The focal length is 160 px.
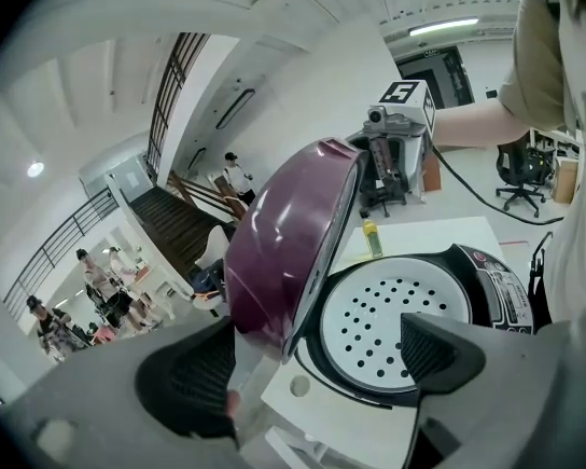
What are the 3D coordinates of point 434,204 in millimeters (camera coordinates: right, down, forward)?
(1833, -413, 1634)

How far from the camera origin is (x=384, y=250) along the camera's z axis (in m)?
0.56

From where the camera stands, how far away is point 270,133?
290.6cm

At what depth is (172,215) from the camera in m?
3.64

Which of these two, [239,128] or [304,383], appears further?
[239,128]

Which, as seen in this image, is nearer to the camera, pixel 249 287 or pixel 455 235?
pixel 249 287

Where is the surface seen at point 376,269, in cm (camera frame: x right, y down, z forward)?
(16.8, 7.0, 29.6)

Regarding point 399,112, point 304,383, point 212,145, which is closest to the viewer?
point 399,112

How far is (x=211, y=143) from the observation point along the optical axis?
3.92m

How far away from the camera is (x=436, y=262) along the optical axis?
218 millimetres

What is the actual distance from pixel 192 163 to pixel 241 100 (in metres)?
2.60

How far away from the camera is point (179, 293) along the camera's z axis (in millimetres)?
2304

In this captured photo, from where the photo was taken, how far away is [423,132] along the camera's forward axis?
0.476 feet

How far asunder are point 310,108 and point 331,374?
305.6 cm

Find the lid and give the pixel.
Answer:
[284,236]

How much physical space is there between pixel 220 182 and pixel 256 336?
2.99m

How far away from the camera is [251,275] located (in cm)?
8.5

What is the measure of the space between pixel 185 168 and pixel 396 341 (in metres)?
5.64

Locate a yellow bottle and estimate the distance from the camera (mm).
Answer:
(372, 236), 507 mm
